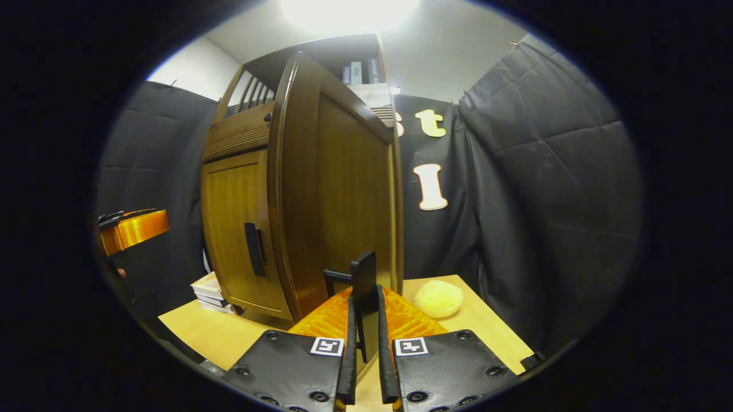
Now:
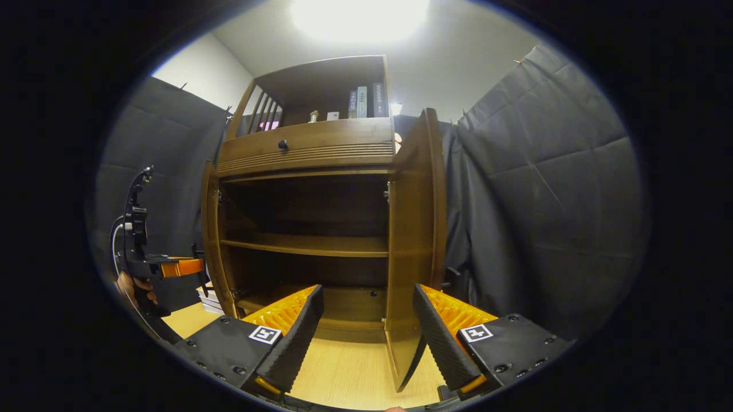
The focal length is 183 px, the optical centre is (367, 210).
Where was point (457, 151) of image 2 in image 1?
[460, 130]
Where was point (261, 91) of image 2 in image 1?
[250, 76]
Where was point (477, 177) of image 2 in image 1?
[482, 156]
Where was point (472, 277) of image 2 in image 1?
[482, 261]
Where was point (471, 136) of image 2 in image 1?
[474, 114]
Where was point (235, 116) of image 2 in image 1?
[222, 100]
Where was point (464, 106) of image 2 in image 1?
[464, 86]
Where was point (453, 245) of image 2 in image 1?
[461, 228]
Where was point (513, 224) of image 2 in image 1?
[524, 203]
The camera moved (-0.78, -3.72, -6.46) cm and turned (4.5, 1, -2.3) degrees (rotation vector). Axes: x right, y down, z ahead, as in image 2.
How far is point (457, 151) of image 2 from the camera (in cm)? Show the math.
Match in image 1: (460, 130)
Lens distortion: too large to triangulate
Depth: about 129.3 cm
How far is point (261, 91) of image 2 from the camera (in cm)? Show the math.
Match in image 1: (250, 76)
Lens distortion: too large to triangulate
Depth: about 61.0 cm
